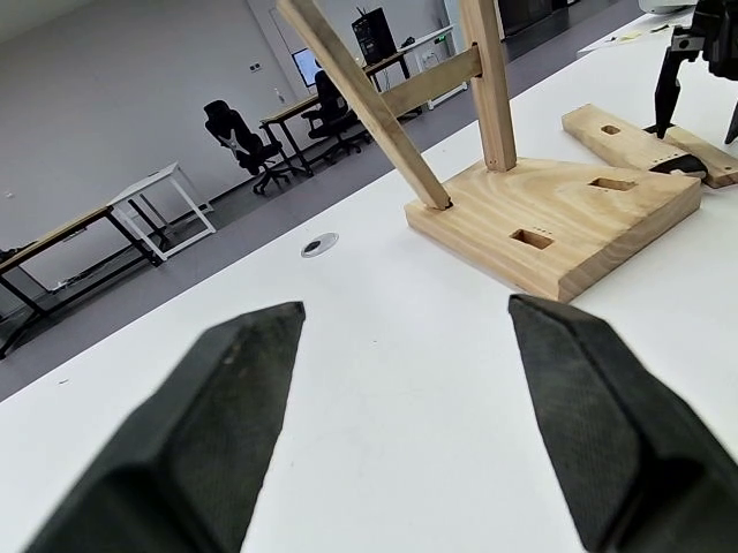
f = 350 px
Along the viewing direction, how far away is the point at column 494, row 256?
10.9 in
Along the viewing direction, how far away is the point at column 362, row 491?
7.5 in
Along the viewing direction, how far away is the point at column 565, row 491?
2.8 in
